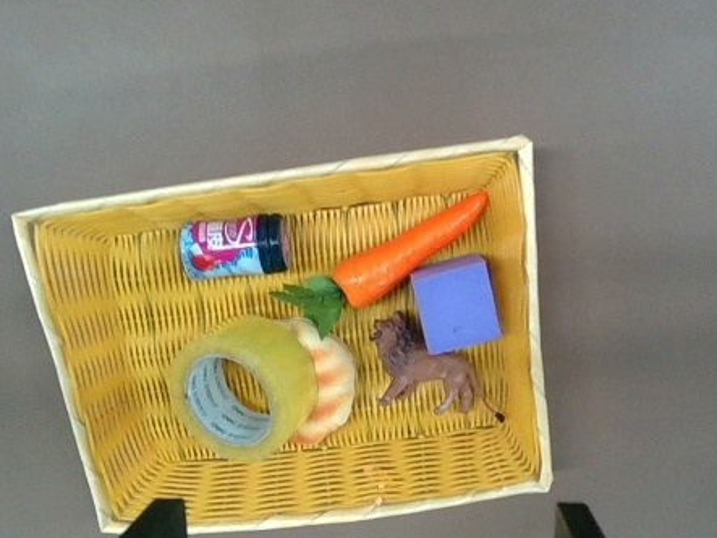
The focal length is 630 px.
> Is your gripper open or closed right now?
It's open.
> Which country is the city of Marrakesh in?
Morocco
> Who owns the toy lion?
I can't tell who owns the lion from a photo.
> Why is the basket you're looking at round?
The basket isn't round; it's rectangular.
> I'd like to know the distance between the tape at pixel (232, 384) and the yellow basket at pixel (530, 320). Tell me briefly.
Roughly 27.2 cm in a straight line.
